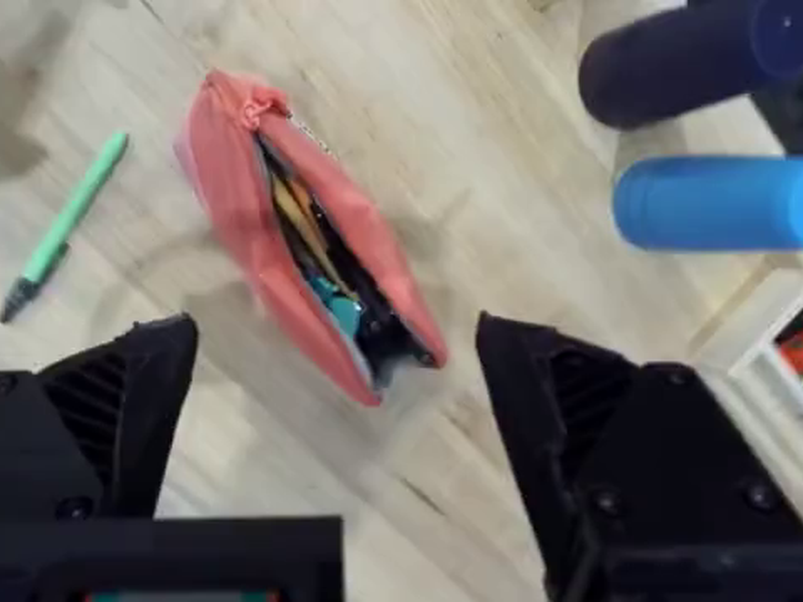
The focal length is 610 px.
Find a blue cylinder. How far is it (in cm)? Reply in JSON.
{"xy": [728, 199], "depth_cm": 38.7}
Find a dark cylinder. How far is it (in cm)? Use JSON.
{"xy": [696, 61], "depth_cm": 37.4}
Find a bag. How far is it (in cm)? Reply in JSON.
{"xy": [311, 251], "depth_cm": 40.7}
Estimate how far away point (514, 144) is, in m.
0.461
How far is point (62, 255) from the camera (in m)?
0.403
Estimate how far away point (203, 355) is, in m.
0.433
